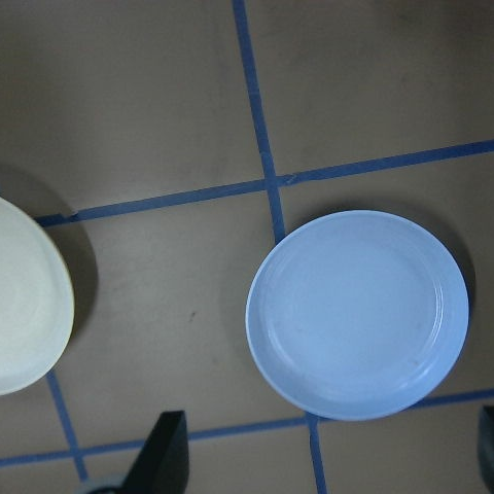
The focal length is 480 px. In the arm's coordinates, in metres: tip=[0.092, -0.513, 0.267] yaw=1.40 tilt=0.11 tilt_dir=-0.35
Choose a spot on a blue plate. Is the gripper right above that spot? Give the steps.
Blue plate: at (357, 304)
Going straight down, the gripper lands at: (314, 250)
Gap right in the image ~ 0.040 m
Gap up in the image ~ -0.054 m
Image right, in the arm's axes = (cos(yaw), sin(yaw)) = (cos(1.40), sin(1.40)) = (0.170, 0.985)
Image up, in the arm's axes = (-sin(yaw), cos(yaw)) = (-0.985, 0.170)
Move = gap right * image right + gap up * image up = 0.040 * (0.170, 0.985) + (-0.054) * (-0.985, 0.170) = (0.060, 0.030) m
Target = tip + move = (0.092, -0.513) + (0.060, 0.030) = (0.152, -0.483) m
Length of the move = sqrt(0.060**2 + 0.030**2) = 0.067 m
Lined up (within 0.02 m)? 0.067 >= 0.02, so no
